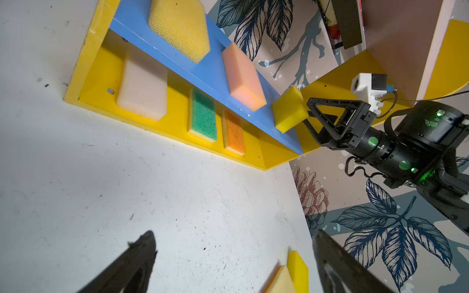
Operator: Moving the orange sponge at (x=245, y=88) horizontally to reach the white sponge at (x=142, y=99): right or left?
A. right
B. left
Robot: B
Operator: In the photo, compared with the green sponge at (x=202, y=117), is the yellow sponge at (x=176, y=18) down or up?
A. up
B. down
Robot: A
Operator: Look at the green sponge at (x=202, y=117). Is the yellow sponge at (x=176, y=18) farther from the camera than that, or closer?
A. farther
B. closer
Robot: B
Operator: Relative to the gripper, is the yellow sponge at (x=176, y=18) on the left side?
A. No
B. Yes
Robot: B
Operator: Which vertical image direction should the gripper follow to keep its distance from the orange sponge at (x=245, y=88)?
A. up
B. down
Robot: B
Operator: which way does the yellow sponge at (x=176, y=18) move in the image to get to the white sponge at (x=142, y=99), up or down?
A. down
B. up
Robot: A
